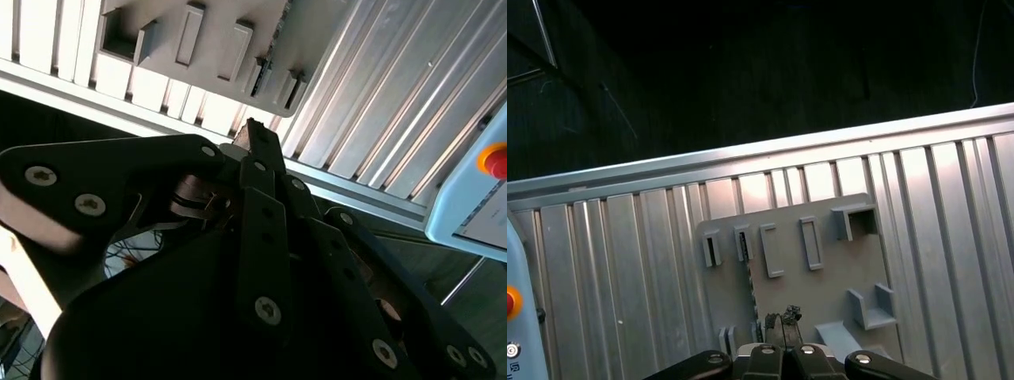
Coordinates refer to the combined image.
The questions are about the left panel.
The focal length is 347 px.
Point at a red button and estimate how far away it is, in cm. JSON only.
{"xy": [497, 160], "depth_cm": 34.0}
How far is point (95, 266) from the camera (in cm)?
7.7
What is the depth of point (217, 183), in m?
0.114
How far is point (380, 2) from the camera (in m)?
0.314
